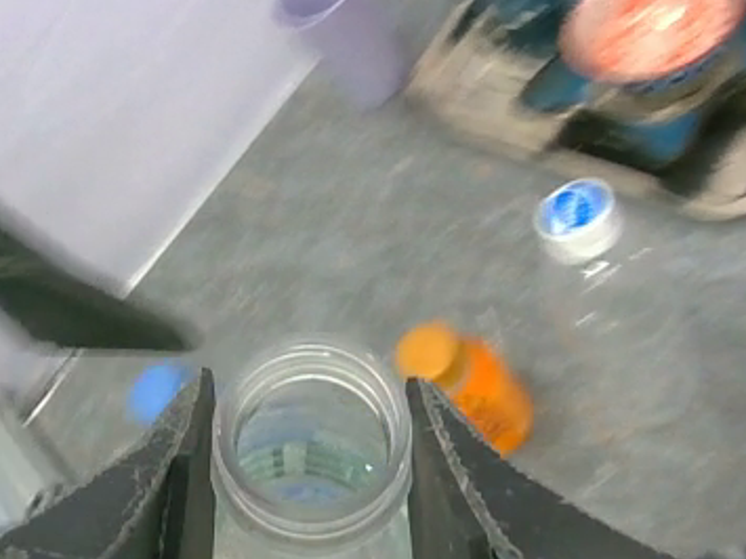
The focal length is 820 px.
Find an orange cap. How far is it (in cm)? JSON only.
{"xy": [431, 345], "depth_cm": 48.8}
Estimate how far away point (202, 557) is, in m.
0.110
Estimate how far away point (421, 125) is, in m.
0.745
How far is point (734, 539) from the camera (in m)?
0.466
